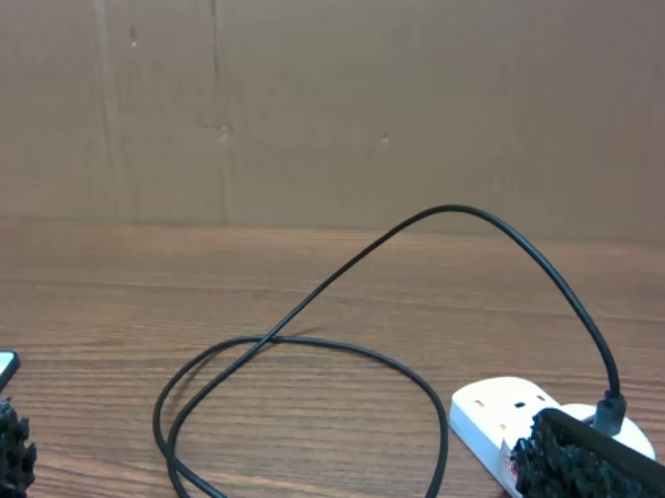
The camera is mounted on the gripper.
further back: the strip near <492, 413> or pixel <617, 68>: pixel <617, 68>
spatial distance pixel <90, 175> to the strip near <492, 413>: 55 centimetres
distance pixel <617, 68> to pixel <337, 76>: 29 centimetres
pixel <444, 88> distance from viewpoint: 57 centimetres
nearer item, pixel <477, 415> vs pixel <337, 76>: pixel <477, 415>
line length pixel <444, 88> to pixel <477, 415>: 37 centimetres
